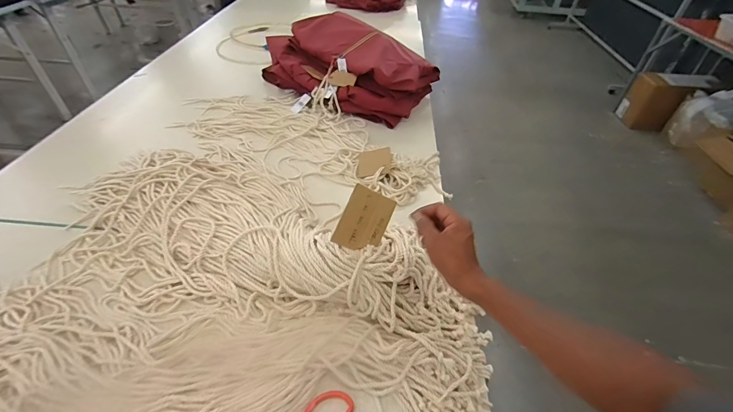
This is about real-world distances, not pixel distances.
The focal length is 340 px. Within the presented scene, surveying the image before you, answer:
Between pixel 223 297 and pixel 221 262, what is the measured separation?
6.7cm

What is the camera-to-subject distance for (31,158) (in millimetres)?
1115

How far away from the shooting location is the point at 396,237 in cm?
64.5

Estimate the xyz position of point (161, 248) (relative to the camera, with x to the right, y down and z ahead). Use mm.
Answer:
(-427, 87, 707)

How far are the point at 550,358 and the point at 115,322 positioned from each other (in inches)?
27.25

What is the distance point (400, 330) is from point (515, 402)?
0.99m

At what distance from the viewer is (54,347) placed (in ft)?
1.84

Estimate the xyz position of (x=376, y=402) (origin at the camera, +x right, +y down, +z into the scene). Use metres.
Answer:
(0.016, 0.312, 0.542)

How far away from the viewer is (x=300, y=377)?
55.3 centimetres

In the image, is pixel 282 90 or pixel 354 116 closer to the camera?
pixel 354 116

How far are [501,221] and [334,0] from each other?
171.2 centimetres

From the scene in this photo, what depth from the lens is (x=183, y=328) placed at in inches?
23.85

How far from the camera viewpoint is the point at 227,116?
1131 mm

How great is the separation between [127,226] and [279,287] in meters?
0.40

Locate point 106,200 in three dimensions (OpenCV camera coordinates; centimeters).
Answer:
(-60.9, -1.3, 79.7)

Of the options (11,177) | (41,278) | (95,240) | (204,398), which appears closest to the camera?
(204,398)

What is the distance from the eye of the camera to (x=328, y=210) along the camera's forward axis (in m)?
0.84

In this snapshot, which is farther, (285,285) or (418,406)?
(285,285)

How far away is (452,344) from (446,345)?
1.5cm

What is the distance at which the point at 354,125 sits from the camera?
1.14 m

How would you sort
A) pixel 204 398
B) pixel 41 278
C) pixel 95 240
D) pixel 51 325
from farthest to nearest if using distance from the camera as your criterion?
pixel 95 240, pixel 41 278, pixel 51 325, pixel 204 398

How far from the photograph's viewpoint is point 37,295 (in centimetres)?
64.0

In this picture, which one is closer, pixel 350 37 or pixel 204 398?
pixel 204 398
